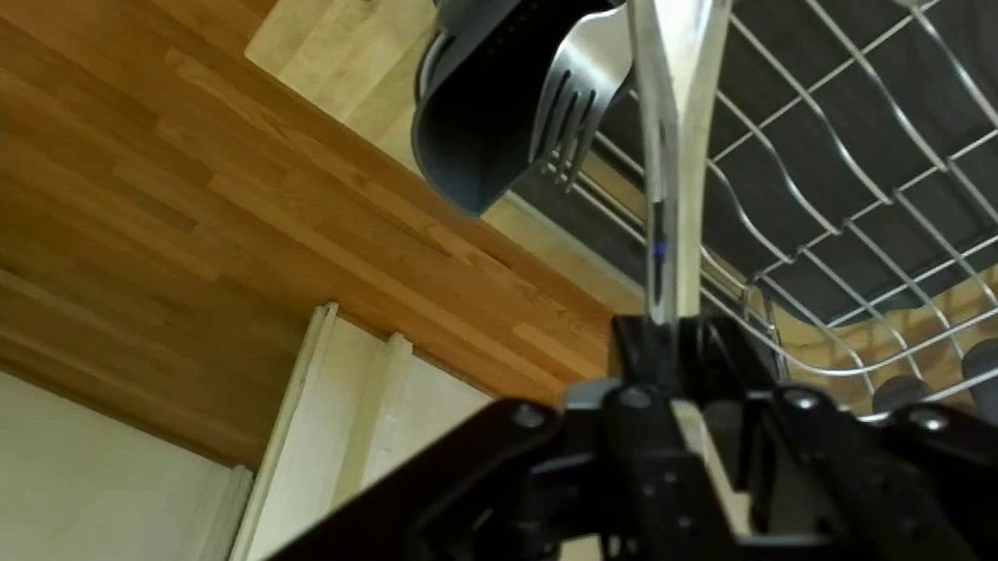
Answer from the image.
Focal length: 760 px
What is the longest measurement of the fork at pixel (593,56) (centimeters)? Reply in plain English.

Measured along its longest side, the fork at pixel (593,56) is about 5.7cm.

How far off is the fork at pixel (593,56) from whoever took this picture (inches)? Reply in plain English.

From the viewpoint of this photo, the fork at pixel (593,56) is 10.2in away.

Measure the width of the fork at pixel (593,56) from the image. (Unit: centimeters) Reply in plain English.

The real width of the fork at pixel (593,56) is roughly 2.5cm.

